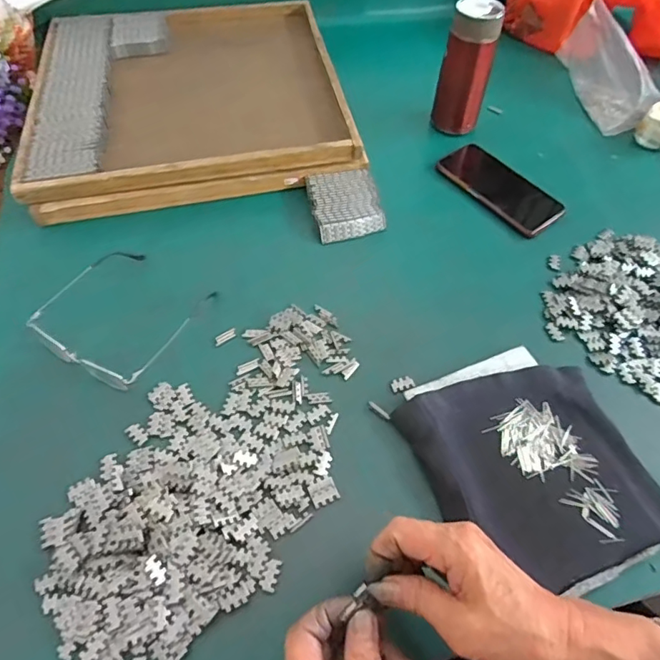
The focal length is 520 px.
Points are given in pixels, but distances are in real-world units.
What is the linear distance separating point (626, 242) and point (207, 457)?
1.679 feet

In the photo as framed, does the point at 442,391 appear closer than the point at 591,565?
No

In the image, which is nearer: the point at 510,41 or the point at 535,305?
the point at 535,305

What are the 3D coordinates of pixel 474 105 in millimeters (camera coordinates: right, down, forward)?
(199, -309, 689)

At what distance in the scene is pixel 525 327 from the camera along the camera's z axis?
0.539 meters

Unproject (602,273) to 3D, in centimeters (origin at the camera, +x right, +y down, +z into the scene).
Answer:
(29.9, -6.2, 55.8)

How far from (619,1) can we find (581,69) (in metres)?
0.178

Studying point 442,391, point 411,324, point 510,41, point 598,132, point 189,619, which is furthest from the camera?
point 510,41

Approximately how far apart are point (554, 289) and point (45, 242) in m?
0.568

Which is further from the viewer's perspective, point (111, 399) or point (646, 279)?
point (646, 279)

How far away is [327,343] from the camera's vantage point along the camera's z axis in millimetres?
518

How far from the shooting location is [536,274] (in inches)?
22.67

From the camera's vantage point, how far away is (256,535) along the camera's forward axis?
0.418 meters

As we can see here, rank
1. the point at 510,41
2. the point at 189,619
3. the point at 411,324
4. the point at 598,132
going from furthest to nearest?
the point at 510,41 > the point at 598,132 > the point at 411,324 > the point at 189,619

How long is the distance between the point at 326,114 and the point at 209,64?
0.726ft

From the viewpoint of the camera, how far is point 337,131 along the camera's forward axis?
647 millimetres

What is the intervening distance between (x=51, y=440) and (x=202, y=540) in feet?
0.554

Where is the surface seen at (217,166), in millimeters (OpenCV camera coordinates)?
(-131, -191, 593)

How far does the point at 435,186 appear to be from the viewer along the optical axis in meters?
0.653

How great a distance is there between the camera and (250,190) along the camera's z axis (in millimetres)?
620

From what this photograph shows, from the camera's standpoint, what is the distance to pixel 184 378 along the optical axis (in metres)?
0.494

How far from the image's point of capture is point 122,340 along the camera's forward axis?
0.516 meters

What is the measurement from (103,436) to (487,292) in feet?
1.335
